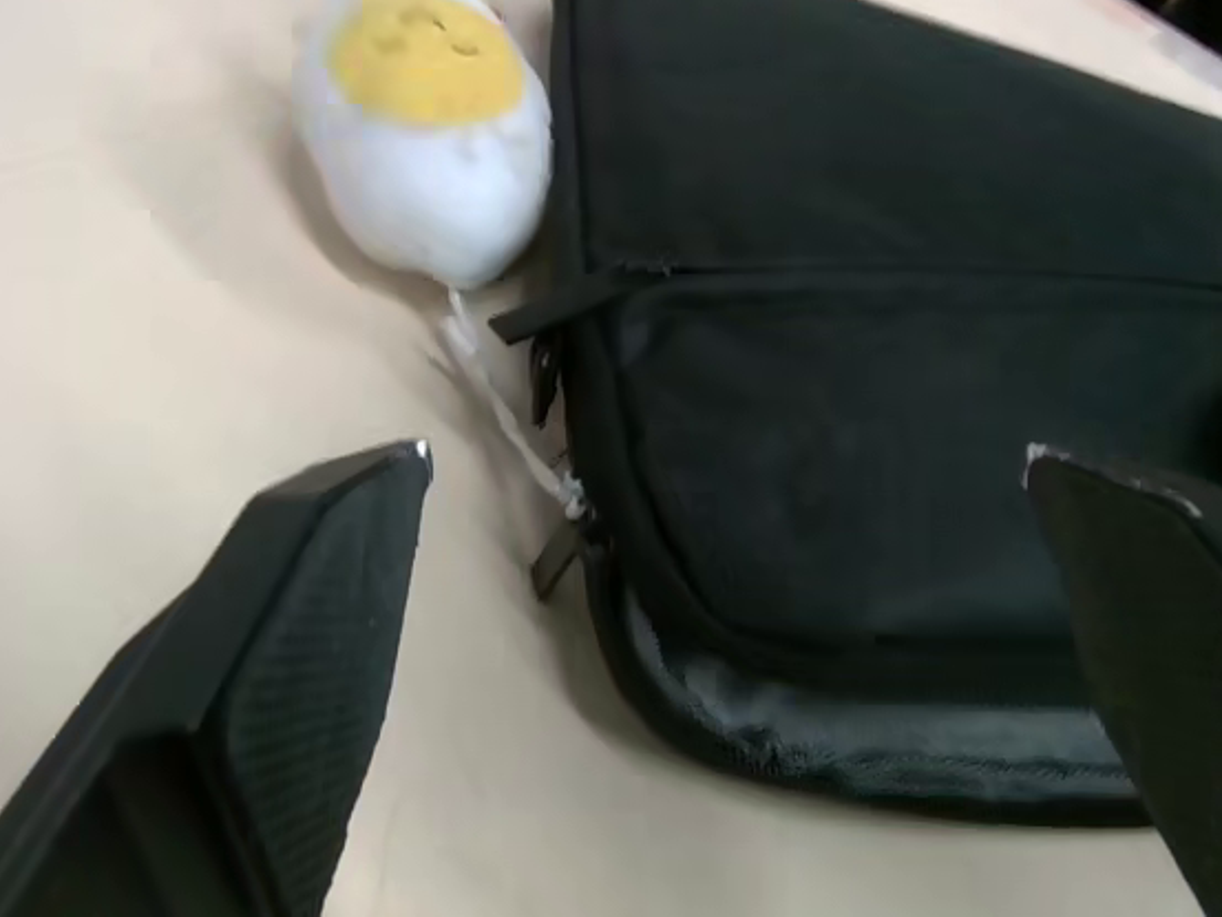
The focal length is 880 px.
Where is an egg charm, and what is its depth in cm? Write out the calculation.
Position in the image: (420, 104)
Opposite edges: (319, 170), (537, 79)
Apparent span = √((537 − 319)² + (170 − 79)²) = 236 px
Real span ≈ 6.2 cm
Distance from the camera = focal length × real span / apparent span = 880 × 6.2 / 236 = 23.1 cm
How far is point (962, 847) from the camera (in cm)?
16.6
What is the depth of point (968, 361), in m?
0.20
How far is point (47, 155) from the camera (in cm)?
22.6
